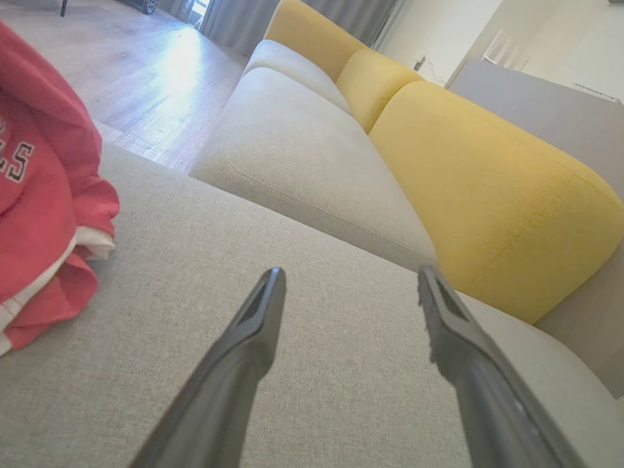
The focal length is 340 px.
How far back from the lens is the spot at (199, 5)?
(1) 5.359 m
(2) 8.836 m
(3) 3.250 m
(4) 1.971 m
(3) 3.250 m

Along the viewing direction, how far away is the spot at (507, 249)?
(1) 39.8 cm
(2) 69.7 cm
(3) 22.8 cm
(2) 69.7 cm

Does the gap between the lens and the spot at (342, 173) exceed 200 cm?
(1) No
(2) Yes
(1) No

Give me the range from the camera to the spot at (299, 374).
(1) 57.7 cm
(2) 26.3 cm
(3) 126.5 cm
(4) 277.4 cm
(2) 26.3 cm

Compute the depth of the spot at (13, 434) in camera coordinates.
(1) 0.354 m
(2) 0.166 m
(2) 0.166 m

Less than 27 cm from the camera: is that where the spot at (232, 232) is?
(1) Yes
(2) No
(2) No

